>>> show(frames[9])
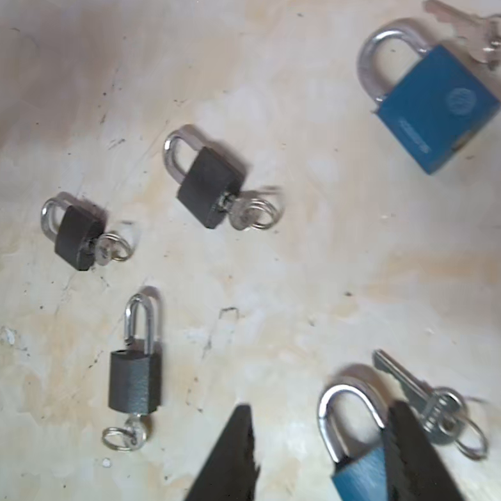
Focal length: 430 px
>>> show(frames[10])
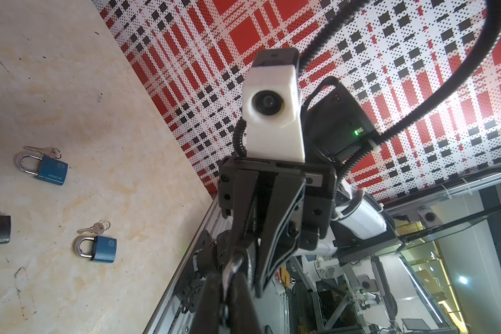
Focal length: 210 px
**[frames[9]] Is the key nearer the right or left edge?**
right

